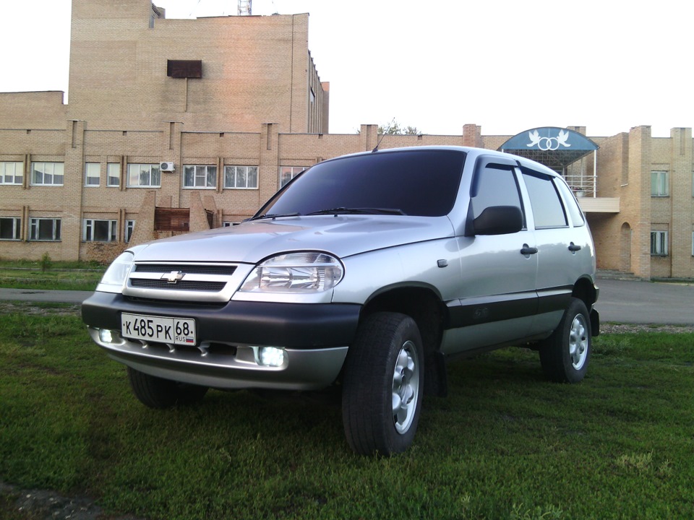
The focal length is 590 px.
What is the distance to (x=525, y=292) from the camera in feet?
14.2

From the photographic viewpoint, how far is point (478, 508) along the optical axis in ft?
7.97

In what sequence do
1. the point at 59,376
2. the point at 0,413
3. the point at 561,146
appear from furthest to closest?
the point at 561,146
the point at 59,376
the point at 0,413

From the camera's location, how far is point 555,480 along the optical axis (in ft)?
9.08

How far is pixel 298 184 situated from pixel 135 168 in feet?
121

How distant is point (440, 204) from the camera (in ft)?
12.5

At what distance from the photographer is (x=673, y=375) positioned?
17.6ft

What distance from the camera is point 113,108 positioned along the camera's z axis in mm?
45375

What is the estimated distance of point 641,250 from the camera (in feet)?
116

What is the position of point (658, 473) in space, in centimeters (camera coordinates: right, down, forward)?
(153, 105, 288)

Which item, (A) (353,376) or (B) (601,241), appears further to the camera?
(B) (601,241)

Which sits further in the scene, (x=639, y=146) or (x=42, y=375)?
(x=639, y=146)

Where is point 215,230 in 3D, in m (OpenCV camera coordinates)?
(-0.83, -0.18, 3.68)

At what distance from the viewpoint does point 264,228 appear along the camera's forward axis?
3438mm

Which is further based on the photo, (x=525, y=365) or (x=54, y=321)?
(x=54, y=321)

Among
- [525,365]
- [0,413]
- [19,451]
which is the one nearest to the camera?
[19,451]

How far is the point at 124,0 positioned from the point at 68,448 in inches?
1961

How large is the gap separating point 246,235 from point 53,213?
40.5m

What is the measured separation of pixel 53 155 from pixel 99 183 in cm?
369

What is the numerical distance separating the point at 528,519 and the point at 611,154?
41.6m

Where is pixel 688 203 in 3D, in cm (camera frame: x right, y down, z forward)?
(2195, -365, 3762)

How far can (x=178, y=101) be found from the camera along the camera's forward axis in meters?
45.2

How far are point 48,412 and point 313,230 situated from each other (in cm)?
206
